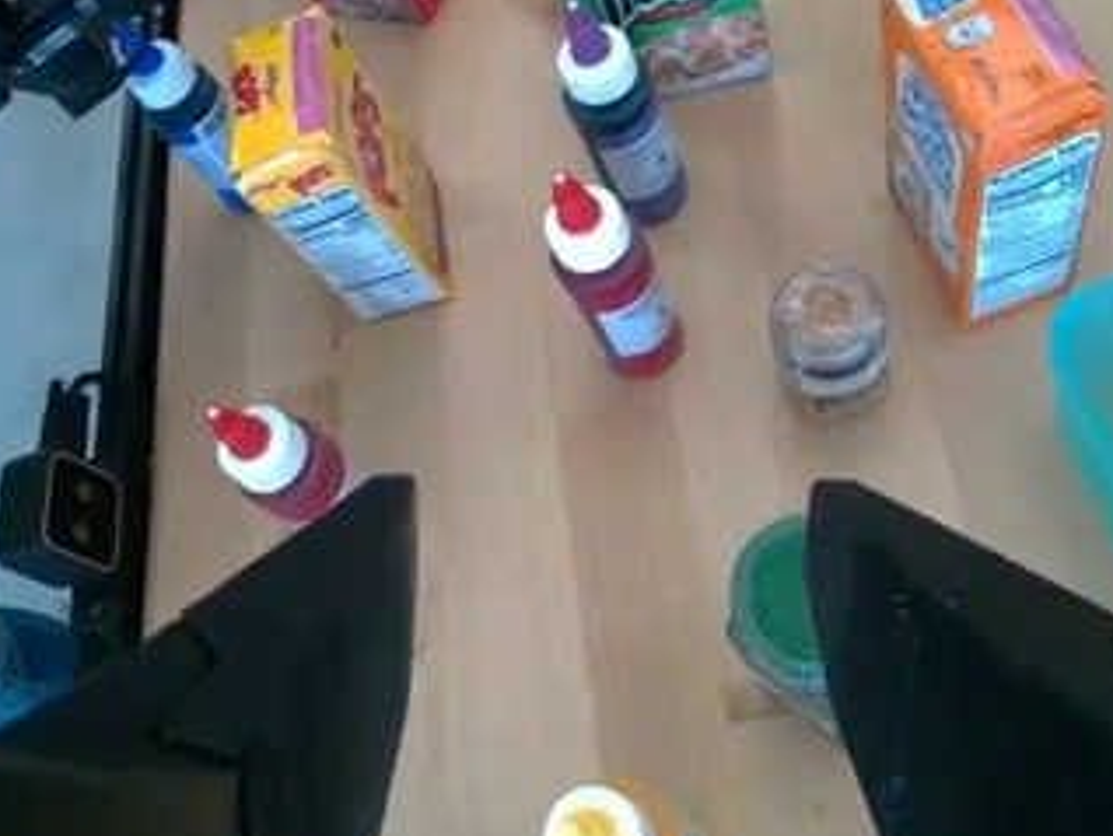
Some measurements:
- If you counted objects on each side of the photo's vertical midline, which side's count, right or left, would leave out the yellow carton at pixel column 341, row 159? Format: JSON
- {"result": "right"}
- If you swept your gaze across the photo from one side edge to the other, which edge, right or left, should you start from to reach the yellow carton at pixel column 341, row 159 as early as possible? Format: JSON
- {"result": "left"}
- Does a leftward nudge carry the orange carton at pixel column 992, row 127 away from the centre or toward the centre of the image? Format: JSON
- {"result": "toward the centre"}
